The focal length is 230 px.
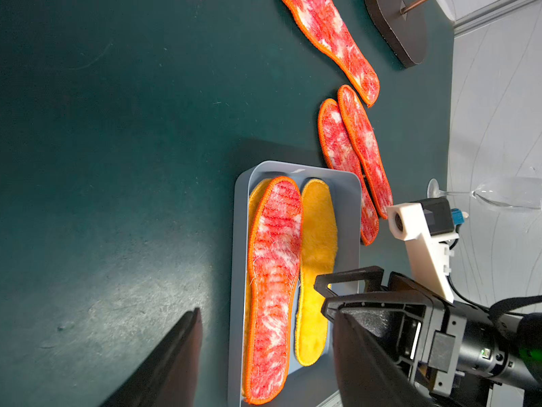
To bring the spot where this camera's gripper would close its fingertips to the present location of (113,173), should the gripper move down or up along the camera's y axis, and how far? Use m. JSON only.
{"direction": "up", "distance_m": 0.070}

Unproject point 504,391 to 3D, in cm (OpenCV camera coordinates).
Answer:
(19.5, 14.7, 19.6)

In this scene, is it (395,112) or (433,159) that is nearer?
(395,112)

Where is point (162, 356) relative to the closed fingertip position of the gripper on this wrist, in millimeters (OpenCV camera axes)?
(-32, -5, -27)

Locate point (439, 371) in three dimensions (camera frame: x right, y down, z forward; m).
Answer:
(0.128, 0.119, 0.177)

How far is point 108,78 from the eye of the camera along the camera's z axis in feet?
0.578

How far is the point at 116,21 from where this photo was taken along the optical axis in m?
0.177

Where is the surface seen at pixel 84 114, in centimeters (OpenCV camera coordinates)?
(-14.1, -6.3, 16.9)

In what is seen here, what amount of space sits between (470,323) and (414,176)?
38.0cm

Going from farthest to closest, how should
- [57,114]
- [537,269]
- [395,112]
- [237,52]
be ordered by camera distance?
[537,269], [395,112], [237,52], [57,114]

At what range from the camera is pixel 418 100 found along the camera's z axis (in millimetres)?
510

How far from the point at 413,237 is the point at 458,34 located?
0.767m

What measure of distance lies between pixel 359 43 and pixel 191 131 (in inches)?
12.84

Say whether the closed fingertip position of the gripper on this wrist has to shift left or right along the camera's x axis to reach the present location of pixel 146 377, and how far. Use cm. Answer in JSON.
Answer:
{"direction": "left", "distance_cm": 3.3}

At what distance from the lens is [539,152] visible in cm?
53.4

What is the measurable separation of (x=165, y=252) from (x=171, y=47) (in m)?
0.173

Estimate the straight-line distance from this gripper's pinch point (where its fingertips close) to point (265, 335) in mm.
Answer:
177

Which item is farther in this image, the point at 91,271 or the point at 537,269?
the point at 537,269

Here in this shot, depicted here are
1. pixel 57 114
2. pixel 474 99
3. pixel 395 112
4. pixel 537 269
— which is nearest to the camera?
pixel 57 114

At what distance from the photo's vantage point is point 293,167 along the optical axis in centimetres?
25.4

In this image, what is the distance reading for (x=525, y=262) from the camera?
21.72 inches

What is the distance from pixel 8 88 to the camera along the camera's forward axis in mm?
145

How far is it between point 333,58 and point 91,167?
32.1 centimetres

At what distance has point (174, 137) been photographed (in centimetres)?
20.7

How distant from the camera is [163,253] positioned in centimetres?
20.7

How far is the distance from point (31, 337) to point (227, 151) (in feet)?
0.659

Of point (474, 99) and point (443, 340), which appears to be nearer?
point (443, 340)
